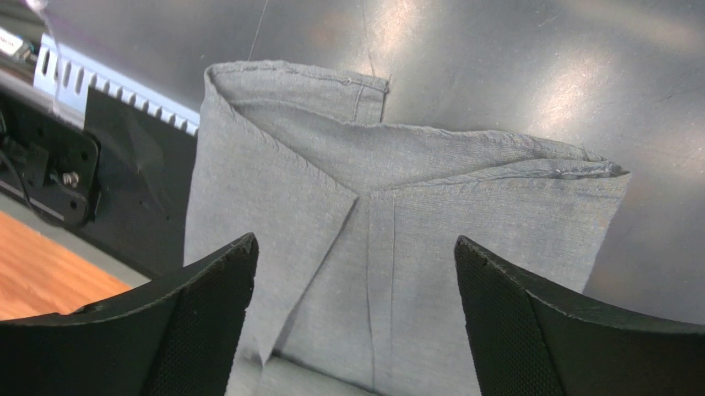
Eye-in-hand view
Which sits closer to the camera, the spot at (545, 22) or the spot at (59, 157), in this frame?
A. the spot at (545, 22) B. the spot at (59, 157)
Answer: A
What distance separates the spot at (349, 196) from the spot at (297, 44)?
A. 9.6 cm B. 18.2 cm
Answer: A
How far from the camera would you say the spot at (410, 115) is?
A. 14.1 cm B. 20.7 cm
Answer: B
